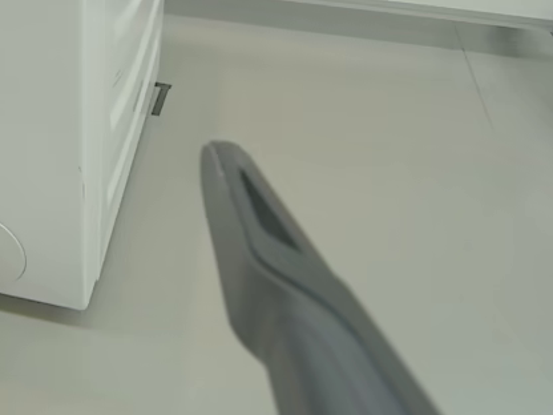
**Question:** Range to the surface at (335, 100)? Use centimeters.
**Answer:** 98.0 cm

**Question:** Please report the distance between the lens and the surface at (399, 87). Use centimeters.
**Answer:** 103.3 cm

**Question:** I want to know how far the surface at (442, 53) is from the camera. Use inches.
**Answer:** 44.5 in

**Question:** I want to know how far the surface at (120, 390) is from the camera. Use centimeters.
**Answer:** 56.0 cm

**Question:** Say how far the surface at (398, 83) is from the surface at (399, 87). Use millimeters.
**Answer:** 9 mm

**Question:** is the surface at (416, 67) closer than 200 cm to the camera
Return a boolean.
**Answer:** true

